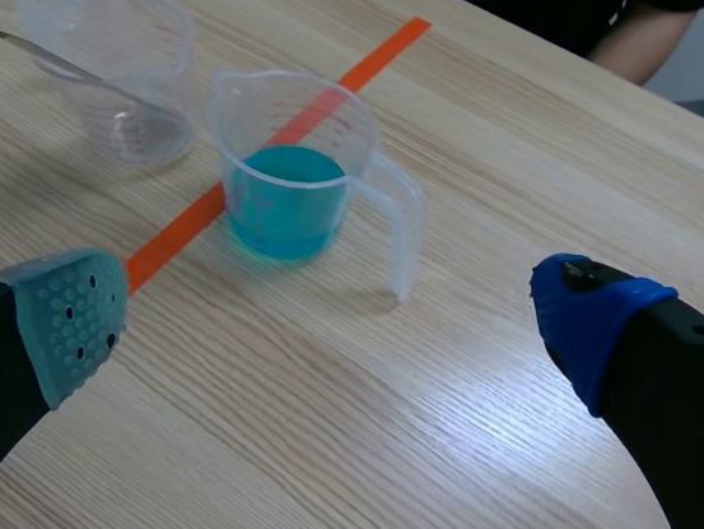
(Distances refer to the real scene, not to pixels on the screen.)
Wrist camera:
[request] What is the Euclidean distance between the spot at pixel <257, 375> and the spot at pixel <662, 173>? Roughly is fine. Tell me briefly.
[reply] Estimated: 0.38 metres.
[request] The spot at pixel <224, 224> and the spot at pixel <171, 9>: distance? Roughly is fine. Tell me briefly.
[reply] Around 0.14 metres.
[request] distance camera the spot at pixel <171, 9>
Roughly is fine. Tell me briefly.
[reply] I'd say 0.33 metres.
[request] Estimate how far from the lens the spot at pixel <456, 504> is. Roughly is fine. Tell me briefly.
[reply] The depth is 0.27 metres.
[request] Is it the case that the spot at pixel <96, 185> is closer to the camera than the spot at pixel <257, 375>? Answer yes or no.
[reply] no
